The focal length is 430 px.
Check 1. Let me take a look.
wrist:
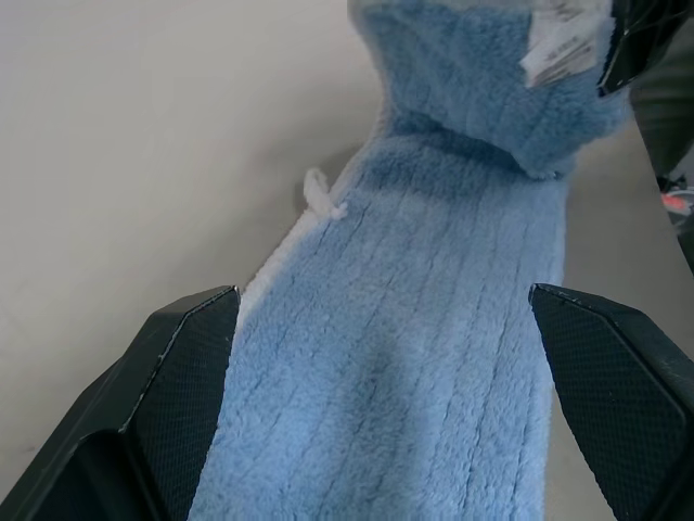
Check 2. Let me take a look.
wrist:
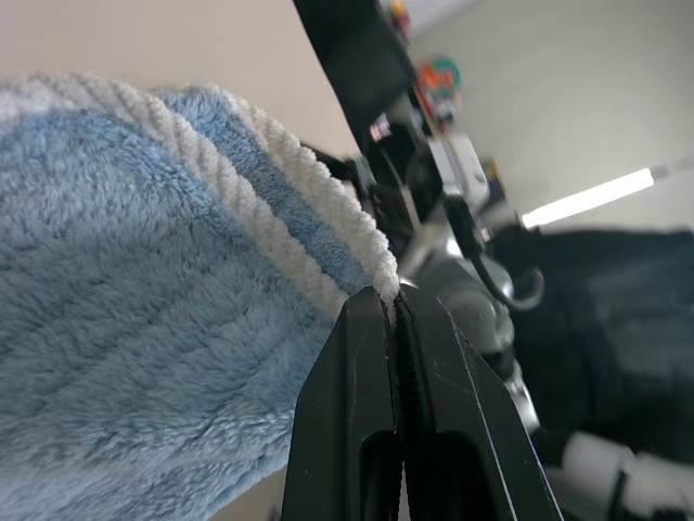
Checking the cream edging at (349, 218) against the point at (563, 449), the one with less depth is the cream edging at (349, 218).
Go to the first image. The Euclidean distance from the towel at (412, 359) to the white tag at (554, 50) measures 108 mm.
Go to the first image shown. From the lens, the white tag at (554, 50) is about 133 mm away.
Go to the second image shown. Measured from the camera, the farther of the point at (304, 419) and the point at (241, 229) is the point at (241, 229).
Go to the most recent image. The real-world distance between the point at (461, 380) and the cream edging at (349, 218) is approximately 50 mm.
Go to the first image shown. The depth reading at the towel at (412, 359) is 138 mm.
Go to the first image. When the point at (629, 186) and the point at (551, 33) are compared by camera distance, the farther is the point at (629, 186).
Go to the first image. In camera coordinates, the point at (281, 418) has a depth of 122 mm.
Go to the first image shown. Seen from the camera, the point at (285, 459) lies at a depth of 116 mm.
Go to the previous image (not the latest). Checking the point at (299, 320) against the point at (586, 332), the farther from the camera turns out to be the point at (299, 320).
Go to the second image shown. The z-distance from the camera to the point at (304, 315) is 108 mm.
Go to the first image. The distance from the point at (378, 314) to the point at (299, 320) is 27 mm.
